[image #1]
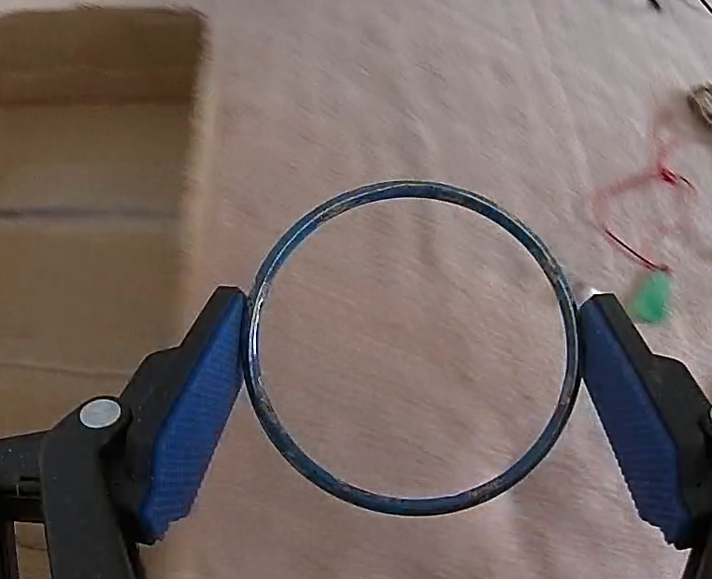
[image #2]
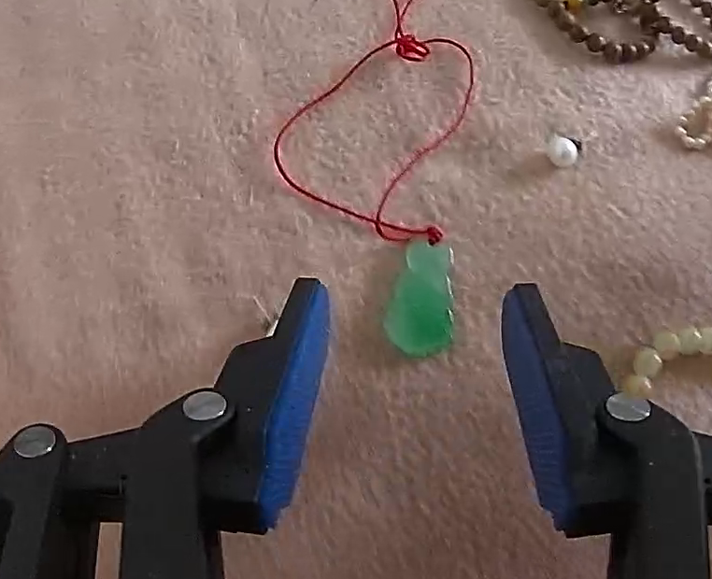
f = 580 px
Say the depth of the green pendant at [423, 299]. Looks like 14.5 cm.
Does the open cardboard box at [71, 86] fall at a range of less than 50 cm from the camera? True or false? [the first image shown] True
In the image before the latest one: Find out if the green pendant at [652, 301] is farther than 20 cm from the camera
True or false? True
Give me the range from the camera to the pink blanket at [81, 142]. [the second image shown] I'd say 16.0 cm.
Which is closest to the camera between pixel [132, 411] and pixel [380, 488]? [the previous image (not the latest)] That would be pixel [132, 411].
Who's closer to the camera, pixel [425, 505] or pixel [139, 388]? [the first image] I'd say pixel [139, 388].
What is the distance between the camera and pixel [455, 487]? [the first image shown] Somewhere near 22.1 cm.
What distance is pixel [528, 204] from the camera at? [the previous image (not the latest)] About 28.2 cm.
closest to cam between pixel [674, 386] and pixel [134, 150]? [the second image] Closer: pixel [674, 386]
